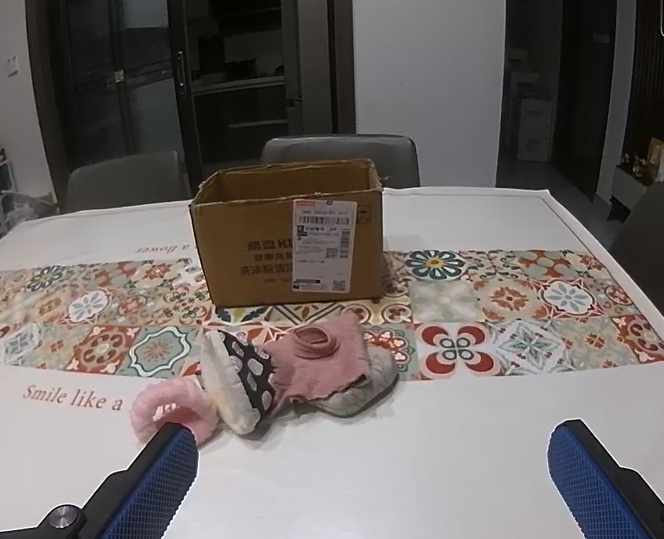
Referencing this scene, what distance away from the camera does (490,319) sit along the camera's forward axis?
1.669ft

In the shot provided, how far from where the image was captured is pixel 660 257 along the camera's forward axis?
0.560 metres

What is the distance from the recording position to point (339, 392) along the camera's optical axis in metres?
0.387

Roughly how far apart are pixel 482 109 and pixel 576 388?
57.05 inches

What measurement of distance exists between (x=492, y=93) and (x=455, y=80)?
0.162 metres

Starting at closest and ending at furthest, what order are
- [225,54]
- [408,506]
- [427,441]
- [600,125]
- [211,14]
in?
1. [408,506]
2. [427,441]
3. [600,125]
4. [211,14]
5. [225,54]

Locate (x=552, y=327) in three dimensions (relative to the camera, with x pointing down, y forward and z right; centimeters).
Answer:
(7.0, 48.3, 27.6)

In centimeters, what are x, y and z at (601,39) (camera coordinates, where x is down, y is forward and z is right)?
(-171.2, 230.7, 187.0)

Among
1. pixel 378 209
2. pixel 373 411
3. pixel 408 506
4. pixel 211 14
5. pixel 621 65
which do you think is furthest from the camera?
pixel 211 14

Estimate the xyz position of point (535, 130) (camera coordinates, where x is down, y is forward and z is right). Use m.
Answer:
(-1.282, 3.399, 1.789)

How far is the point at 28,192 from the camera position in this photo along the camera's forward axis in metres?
1.889

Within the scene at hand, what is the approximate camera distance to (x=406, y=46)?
147.4 centimetres

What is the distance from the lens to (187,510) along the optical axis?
31.1cm

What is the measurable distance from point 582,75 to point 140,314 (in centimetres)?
349.9

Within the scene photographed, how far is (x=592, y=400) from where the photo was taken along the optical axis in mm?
374

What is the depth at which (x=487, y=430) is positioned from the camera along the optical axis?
0.363m

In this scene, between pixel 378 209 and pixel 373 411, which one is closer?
pixel 373 411

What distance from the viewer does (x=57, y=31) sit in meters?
1.554

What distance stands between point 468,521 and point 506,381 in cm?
17.3

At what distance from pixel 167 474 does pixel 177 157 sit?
3.405ft

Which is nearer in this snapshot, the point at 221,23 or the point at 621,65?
the point at 621,65

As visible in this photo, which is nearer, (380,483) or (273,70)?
(380,483)

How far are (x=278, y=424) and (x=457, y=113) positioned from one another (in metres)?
1.529
